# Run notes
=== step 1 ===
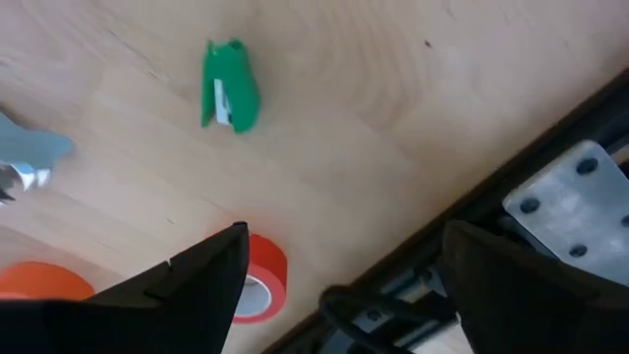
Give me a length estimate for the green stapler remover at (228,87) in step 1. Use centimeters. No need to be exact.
4cm
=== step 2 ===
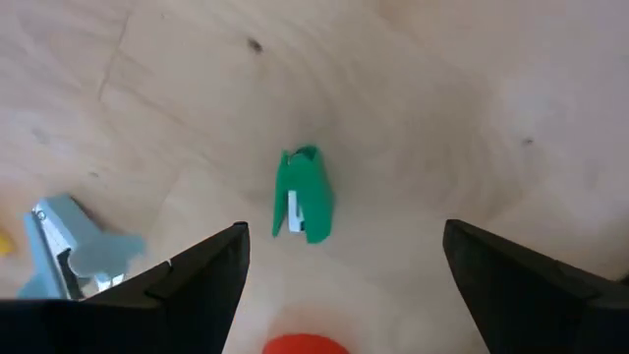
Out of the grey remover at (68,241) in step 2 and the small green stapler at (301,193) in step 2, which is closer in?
the small green stapler
